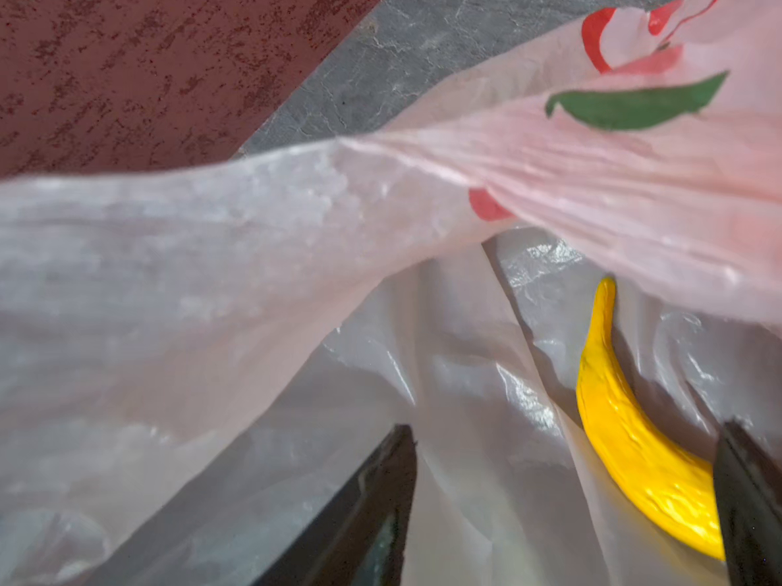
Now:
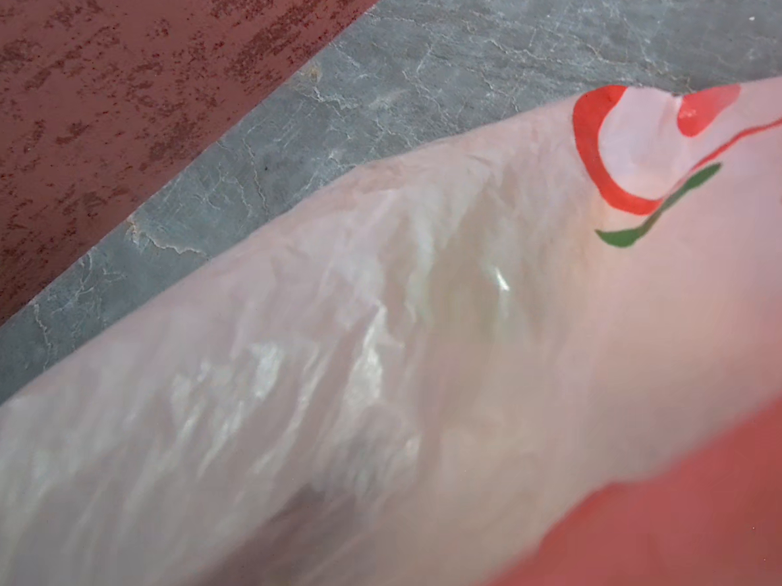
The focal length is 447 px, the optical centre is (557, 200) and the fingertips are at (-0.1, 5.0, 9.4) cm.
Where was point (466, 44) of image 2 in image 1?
out of view
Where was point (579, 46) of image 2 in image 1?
out of view
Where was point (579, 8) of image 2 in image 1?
out of view
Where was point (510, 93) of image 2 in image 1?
[532, 28]
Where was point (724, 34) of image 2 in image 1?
out of view
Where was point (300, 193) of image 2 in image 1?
[373, 119]
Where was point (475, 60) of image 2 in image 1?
[503, 4]
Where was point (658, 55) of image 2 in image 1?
out of view
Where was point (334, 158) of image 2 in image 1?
[397, 90]
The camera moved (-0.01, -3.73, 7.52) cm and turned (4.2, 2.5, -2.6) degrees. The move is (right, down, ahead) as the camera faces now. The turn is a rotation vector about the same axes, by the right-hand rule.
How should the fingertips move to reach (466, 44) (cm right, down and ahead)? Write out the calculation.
In image 1: out of view, so can't triangulate
Depth ≈ 28.9 cm
Right of the camera ≈ -5.9 cm
Down from the camera ≈ -9.5 cm
From the fingertips = (right, down, depth) − fingertips = (-5.9, -9.5, 28.9) − (-0.1, 5.0, 9.4) = (-5.8, -14.5, 19.5) cm
Between the fingers? no
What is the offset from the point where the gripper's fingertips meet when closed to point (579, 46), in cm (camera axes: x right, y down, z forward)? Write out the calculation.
In image 1: out of view, so can't triangulate
Depth ≈ 26.3 cm
Right of the camera ≈ 1.3 cm
Down from the camera ≈ -8.5 cm
From the fingertips = (right, down, depth) − fingertips = (1.3, -8.5, 26.3) − (-0.1, 5.0, 9.4) = (1.4, -13.5, 16.9) cm
Between the fingers? no
